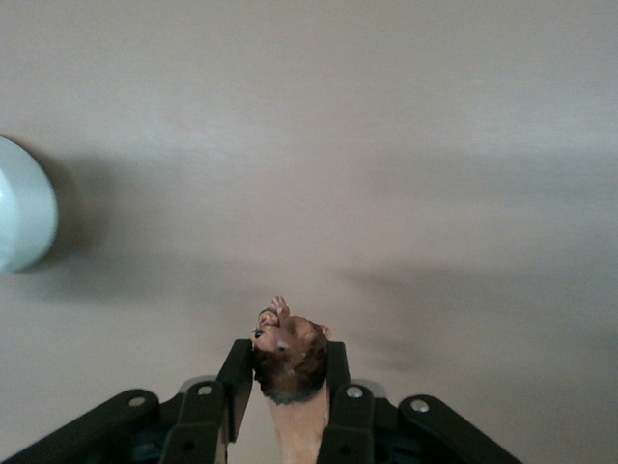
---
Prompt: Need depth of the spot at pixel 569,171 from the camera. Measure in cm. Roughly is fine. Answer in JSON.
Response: {"result_cm": 26}

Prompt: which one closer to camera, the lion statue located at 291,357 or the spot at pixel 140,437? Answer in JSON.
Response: {"result": "spot at pixel 140,437"}

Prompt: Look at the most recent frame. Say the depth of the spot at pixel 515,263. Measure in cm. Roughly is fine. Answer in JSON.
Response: {"result_cm": 28}

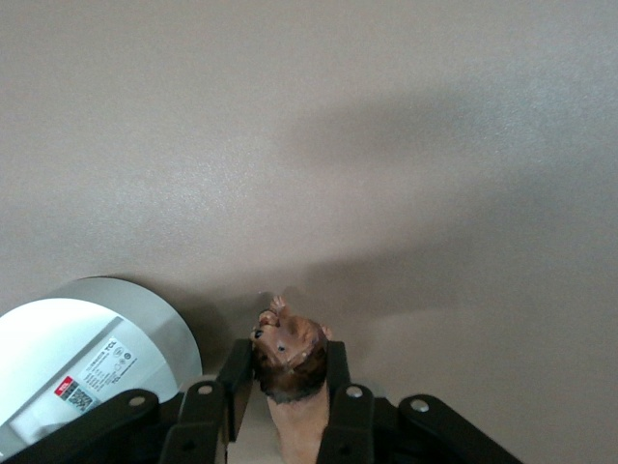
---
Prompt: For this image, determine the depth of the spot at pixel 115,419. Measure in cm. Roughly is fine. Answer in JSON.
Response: {"result_cm": 10}

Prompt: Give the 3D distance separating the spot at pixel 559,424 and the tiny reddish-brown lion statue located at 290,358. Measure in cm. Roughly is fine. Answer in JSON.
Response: {"result_cm": 20}

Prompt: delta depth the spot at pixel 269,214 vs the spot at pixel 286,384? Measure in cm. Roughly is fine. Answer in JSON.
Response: {"result_cm": 7}

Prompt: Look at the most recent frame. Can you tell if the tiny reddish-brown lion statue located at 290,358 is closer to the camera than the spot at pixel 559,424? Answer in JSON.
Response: {"result": true}

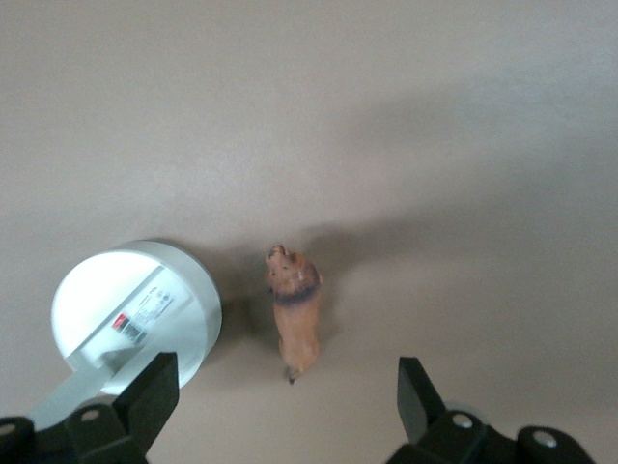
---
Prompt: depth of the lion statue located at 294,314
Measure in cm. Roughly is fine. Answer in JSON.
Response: {"result_cm": 23}

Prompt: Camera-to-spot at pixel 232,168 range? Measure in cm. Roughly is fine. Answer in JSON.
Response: {"result_cm": 28}

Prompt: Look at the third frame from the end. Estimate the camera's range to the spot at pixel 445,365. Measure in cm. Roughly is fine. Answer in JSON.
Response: {"result_cm": 30}

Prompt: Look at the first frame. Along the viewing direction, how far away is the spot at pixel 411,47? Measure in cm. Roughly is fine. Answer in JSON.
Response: {"result_cm": 25}

